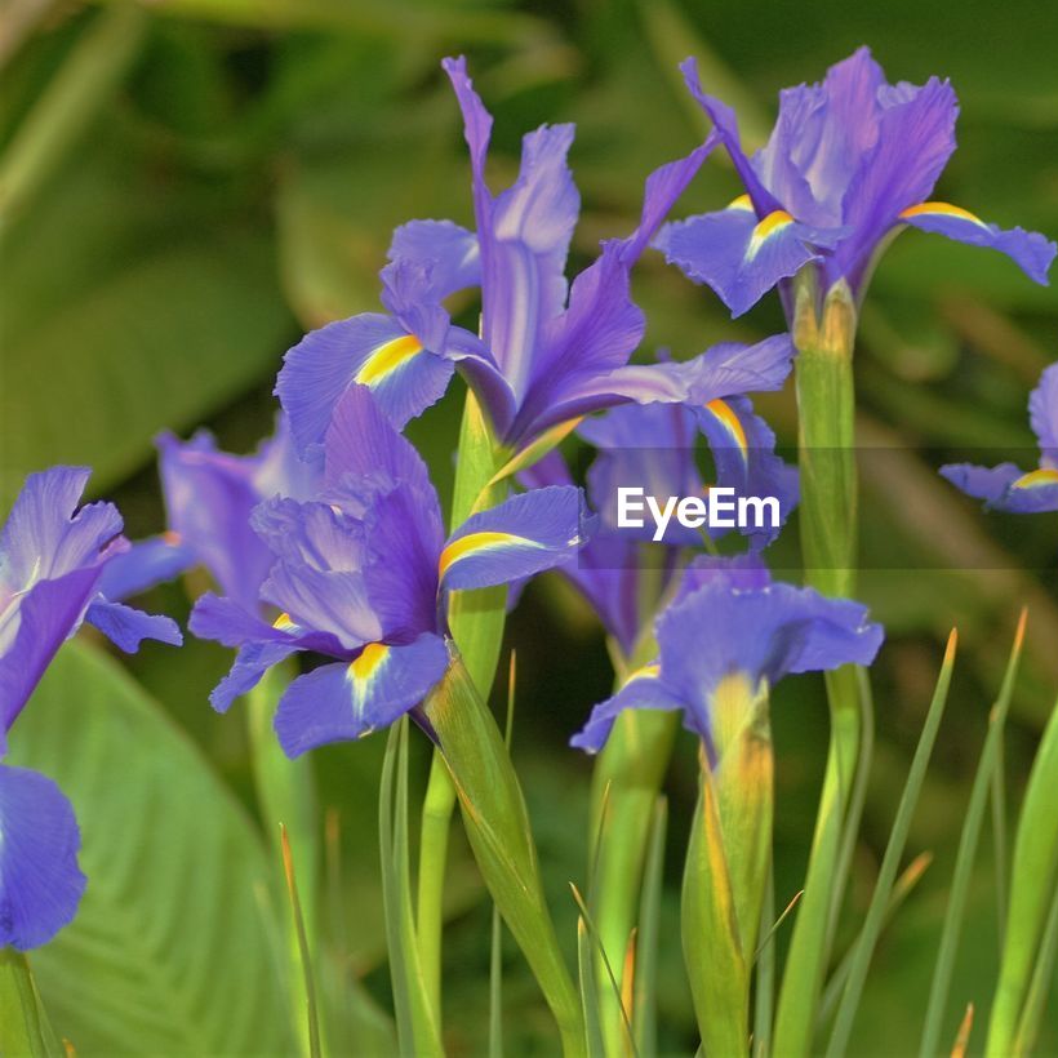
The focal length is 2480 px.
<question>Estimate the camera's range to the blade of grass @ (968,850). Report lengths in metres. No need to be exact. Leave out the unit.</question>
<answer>0.43</answer>
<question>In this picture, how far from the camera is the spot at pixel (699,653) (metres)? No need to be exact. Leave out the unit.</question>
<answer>0.39</answer>
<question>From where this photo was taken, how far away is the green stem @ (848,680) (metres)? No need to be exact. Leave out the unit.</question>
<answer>0.43</answer>
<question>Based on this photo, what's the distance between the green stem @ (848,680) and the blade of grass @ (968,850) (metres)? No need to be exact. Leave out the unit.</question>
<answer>0.04</answer>
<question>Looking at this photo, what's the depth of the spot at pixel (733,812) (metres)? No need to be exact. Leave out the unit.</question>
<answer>0.40</answer>
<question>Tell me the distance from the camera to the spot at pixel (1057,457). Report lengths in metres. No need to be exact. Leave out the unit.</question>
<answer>0.43</answer>
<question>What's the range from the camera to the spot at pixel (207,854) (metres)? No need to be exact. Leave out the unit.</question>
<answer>0.57</answer>
